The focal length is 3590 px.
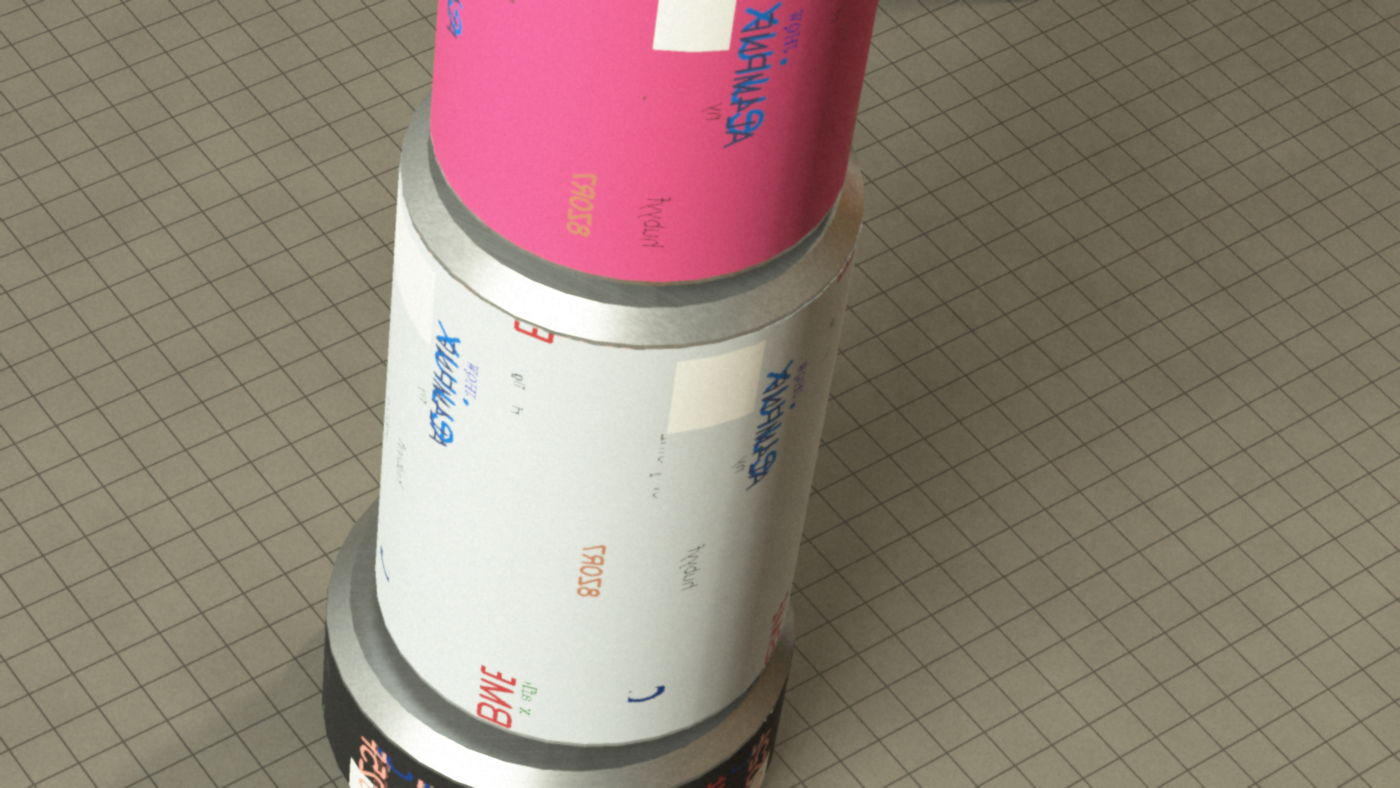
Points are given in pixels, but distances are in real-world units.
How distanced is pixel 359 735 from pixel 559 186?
0.14m

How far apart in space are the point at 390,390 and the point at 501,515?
0.03m

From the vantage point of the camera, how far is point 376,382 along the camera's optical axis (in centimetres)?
72.6

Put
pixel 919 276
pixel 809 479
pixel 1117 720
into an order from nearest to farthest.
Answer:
pixel 809 479 → pixel 1117 720 → pixel 919 276

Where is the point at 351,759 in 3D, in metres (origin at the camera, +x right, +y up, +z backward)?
(-0.063, -0.066, -0.646)

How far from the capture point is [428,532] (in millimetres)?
599

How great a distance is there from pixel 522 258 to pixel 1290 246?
0.911 feet

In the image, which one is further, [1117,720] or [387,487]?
[1117,720]

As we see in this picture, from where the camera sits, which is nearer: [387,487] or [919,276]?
[387,487]

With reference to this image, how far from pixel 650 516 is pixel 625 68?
0.09m

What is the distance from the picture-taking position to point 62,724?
0.66 meters

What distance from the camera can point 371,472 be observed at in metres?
0.71

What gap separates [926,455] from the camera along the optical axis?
2.388 ft

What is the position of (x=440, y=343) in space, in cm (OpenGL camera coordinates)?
(-4.1, 0.8, -56.6)

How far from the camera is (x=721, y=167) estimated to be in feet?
1.73

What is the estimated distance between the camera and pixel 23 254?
0.74 meters

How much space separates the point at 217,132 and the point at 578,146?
0.853ft

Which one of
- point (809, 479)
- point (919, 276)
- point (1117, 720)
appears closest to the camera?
point (809, 479)

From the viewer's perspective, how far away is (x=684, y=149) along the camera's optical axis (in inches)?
20.58

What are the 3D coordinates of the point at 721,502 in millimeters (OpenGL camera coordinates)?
(3, -18, -580)

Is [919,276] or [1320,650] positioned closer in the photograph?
[1320,650]

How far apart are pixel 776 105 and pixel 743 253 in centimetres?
3.0

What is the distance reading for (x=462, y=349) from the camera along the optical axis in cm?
56.1
